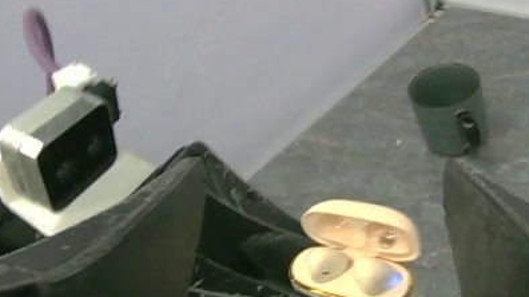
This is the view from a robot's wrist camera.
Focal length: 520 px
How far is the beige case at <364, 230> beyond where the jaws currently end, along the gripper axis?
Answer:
1.9 cm along the approach axis.
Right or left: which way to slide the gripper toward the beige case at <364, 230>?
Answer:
The beige case at <364, 230>? right.
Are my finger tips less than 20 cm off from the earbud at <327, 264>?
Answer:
yes
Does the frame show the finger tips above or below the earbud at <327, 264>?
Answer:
In the frame, the finger tips are above the earbud at <327, 264>.
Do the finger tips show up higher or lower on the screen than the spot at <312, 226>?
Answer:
The finger tips are higher in the 2D image.
